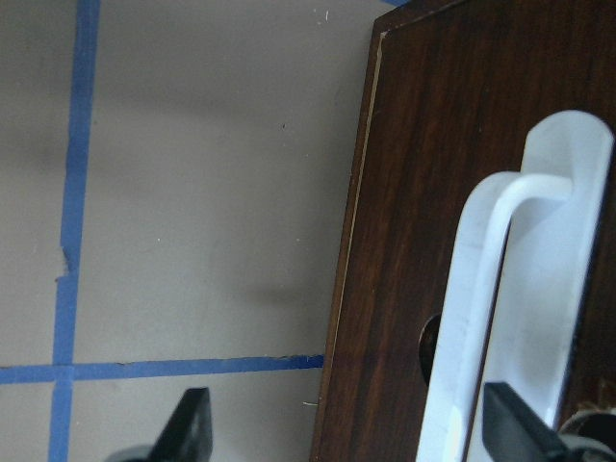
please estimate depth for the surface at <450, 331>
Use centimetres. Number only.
13
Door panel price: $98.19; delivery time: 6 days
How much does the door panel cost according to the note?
The door panel costs $98.19.
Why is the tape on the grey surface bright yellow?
It's actually blue, not yellow.
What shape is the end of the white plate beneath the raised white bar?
The end of the white plate is rounded.
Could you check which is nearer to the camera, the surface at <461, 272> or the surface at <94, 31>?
surface at <461, 272>
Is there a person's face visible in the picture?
No, none is visible.
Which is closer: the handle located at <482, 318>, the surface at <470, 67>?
handle located at <482, 318>
